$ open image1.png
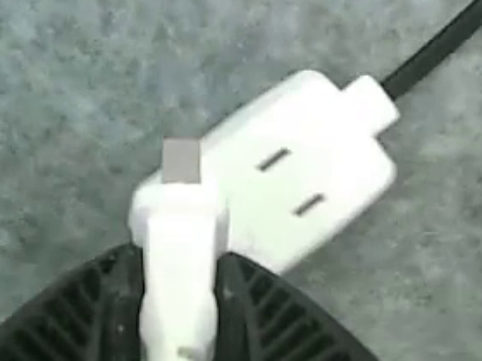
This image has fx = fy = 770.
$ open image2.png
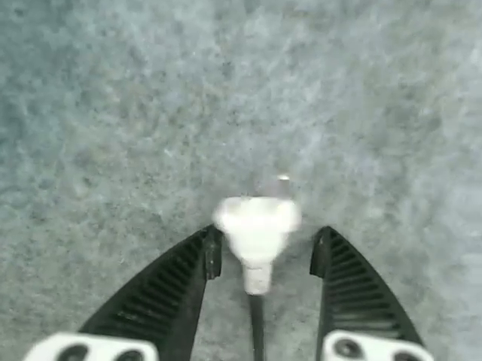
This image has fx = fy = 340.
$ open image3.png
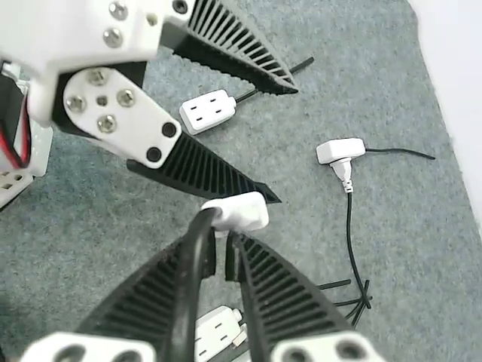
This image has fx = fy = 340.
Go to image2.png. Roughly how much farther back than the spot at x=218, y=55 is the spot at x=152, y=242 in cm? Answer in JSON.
{"answer_cm": 2.7}

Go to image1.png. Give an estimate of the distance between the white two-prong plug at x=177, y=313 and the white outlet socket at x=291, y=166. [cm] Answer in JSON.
{"answer_cm": 4.0}

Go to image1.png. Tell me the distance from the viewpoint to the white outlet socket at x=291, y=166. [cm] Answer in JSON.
{"answer_cm": 15.0}

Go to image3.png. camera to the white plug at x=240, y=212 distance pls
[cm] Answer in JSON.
{"answer_cm": 11.9}

